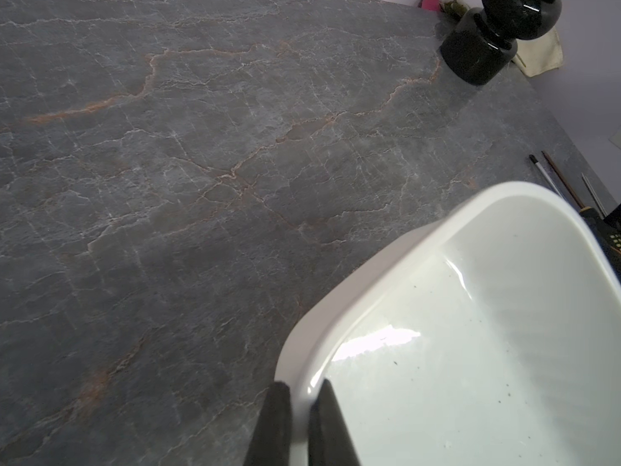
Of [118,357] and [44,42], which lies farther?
[44,42]

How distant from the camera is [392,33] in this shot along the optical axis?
0.410 metres

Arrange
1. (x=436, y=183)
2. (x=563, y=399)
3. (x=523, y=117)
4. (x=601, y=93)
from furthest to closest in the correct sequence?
1. (x=601, y=93)
2. (x=523, y=117)
3. (x=436, y=183)
4. (x=563, y=399)

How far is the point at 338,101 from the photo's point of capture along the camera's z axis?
0.303m

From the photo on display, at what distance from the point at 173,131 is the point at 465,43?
16.52 inches

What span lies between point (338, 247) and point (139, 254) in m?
0.143

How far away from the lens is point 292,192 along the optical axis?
0.764ft

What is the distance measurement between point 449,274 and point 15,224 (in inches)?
9.96

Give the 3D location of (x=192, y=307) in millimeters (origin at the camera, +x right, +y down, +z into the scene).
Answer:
(-73, 43, 170)

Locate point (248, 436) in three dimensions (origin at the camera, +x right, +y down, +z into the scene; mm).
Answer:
(-36, 108, 156)

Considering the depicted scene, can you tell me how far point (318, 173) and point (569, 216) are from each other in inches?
6.55

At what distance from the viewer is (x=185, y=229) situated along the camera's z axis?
18.6cm

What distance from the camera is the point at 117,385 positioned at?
0.140 m

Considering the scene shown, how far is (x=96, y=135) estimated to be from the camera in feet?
0.611

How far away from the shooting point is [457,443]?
0.526ft

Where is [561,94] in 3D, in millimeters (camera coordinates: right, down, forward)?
(475, -248, 575)

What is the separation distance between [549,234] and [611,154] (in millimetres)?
592

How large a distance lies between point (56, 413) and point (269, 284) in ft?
0.413

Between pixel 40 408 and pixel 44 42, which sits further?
pixel 44 42

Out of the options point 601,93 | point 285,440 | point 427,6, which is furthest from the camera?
point 601,93

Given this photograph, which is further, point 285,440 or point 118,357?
point 118,357

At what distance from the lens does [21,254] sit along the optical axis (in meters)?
0.145

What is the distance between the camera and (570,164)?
0.464 m
